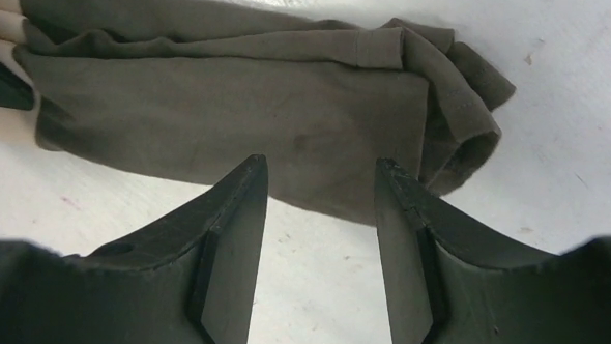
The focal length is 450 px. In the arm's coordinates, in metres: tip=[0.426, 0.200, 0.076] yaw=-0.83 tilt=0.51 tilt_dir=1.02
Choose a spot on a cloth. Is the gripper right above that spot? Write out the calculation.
Cloth: pixel (186, 82)
Going straight down, the gripper lands at: (338, 111)
Offset right in the picture ≈ -0.068 m
Offset up in the picture ≈ 0.010 m
Picture right, in the arm's axes = (cos(yaw), sin(yaw)) = (cos(-0.83), sin(-0.83)) = (0.675, -0.738)
Picture up, in the arm's axes = (-sin(yaw), cos(yaw)) = (0.738, 0.675)
Move = offset right * picture right + offset up * picture up = -0.068 * (0.675, -0.738) + 0.010 * (0.738, 0.675) = (-0.039, 0.057) m
New position = tip + move = (0.426, 0.200) + (-0.039, 0.057) = (0.387, 0.257) m
Distance to move = sqrt((-0.039)^2 + 0.057^2) = 0.069 m
Lined up (within 0.02 m)? 0.069 >= 0.02, so no
